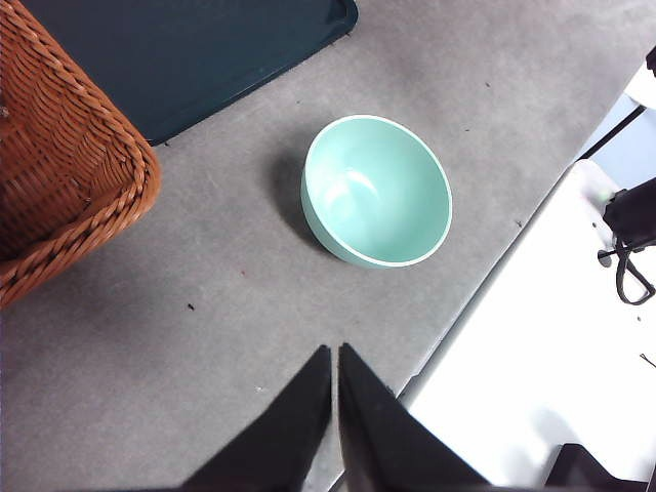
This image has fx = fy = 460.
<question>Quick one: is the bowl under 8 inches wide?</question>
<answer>yes</answer>
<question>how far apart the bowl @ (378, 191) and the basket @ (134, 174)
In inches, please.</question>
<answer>7.9 inches or so.</answer>
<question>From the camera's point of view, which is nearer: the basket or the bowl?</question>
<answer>That would be the basket.</answer>
